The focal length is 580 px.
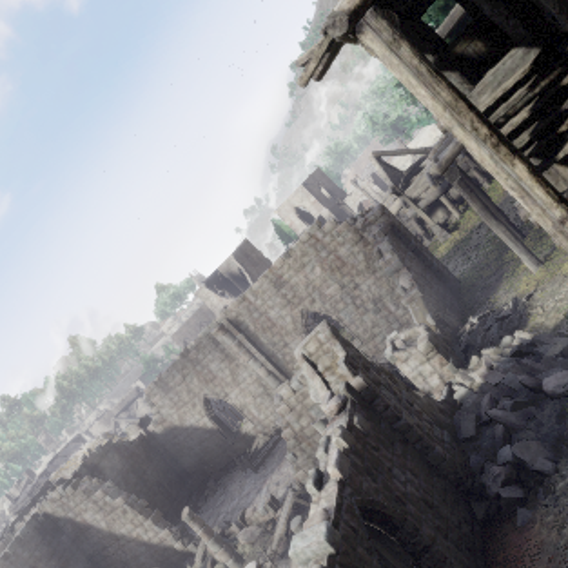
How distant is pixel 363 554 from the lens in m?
10.3

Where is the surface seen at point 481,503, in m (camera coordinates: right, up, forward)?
(4.44, -5.18, 14.65)

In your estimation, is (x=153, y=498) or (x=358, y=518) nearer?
(x=358, y=518)

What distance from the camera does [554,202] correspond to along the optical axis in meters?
8.48

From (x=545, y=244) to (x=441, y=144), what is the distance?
19.4 ft

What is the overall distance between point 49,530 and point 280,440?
1265cm

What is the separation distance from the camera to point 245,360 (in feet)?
105

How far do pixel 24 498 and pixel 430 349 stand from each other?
64.0 m

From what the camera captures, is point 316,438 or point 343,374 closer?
point 343,374

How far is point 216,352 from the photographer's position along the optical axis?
32.9 meters

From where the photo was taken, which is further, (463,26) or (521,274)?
(463,26)

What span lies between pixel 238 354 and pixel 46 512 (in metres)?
13.0

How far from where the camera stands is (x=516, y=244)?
23872 mm

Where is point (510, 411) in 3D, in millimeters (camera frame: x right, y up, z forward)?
(5553, -3290, 16212)

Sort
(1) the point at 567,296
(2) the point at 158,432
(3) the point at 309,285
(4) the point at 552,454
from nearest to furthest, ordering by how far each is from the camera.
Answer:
(4) the point at 552,454 → (1) the point at 567,296 → (3) the point at 309,285 → (2) the point at 158,432

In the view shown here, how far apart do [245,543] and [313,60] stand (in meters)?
20.0

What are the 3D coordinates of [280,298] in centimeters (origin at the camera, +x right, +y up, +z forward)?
(-43, -82, 3110)

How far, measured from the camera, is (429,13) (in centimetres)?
3209

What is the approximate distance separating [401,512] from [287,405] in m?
9.88

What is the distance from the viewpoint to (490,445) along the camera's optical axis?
15828mm

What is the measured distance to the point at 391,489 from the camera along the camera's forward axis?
12.6 metres

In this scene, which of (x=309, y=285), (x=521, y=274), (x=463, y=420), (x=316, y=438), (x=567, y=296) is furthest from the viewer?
(x=309, y=285)

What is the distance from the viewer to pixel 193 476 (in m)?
36.3
